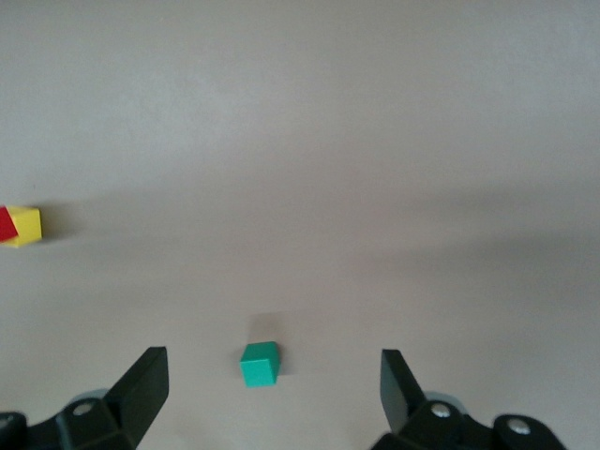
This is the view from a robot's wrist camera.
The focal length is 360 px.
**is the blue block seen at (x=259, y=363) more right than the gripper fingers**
No.

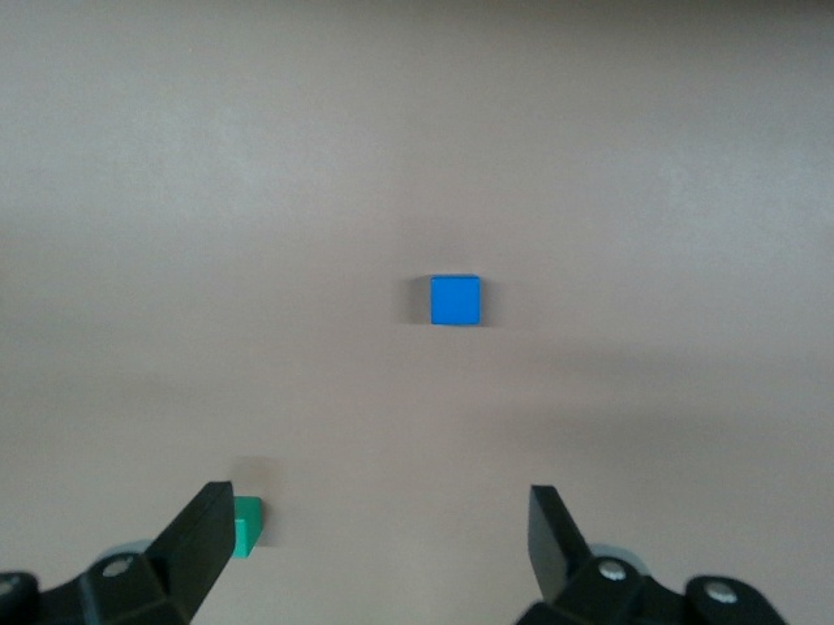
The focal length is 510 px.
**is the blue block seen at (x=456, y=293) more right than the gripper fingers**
Yes.

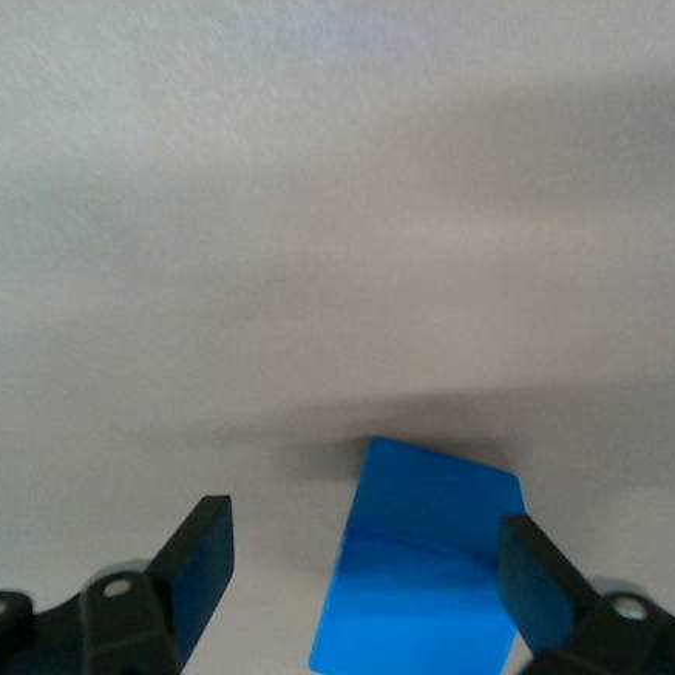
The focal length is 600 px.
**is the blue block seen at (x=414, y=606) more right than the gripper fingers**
Yes.

